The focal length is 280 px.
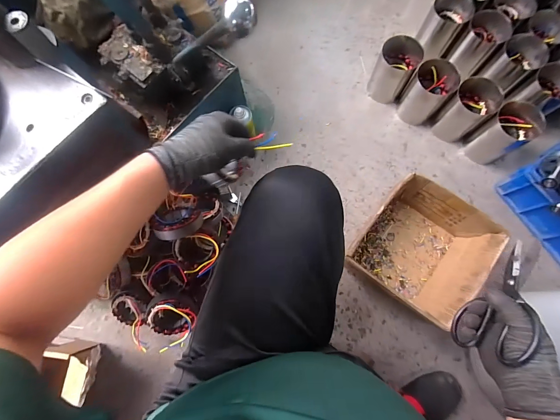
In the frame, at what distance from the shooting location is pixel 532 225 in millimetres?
798

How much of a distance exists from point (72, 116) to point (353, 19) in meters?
0.990

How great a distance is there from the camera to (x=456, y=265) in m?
0.754

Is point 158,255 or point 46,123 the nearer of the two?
point 46,123

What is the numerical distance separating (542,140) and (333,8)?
855 mm

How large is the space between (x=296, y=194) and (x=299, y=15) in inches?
37.18

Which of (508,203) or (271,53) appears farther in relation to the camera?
(271,53)

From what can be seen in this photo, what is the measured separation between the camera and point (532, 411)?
1.096 feet

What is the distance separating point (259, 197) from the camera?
39.8 cm

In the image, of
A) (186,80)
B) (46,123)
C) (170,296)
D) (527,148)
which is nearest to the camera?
(46,123)

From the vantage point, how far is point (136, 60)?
0.589 metres

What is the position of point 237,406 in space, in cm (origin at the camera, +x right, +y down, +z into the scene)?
(-4.0, 18.7, 26.7)

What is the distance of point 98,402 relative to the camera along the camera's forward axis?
78.1 centimetres

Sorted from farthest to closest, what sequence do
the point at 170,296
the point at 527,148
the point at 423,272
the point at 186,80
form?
the point at 527,148
the point at 423,272
the point at 170,296
the point at 186,80

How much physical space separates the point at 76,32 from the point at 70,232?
56.4 cm

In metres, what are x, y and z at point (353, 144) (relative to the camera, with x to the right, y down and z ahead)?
(0.239, -0.213, 0.918)

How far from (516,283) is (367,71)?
32.47 inches

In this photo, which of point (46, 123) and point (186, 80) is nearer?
point (46, 123)

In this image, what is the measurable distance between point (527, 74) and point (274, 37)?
0.785m

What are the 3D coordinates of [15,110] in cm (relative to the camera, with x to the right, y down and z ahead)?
(-44.8, -16.9, 47.6)

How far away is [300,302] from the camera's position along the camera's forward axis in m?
0.374

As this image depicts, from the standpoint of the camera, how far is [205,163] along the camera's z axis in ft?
1.165

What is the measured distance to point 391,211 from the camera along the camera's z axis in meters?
0.845
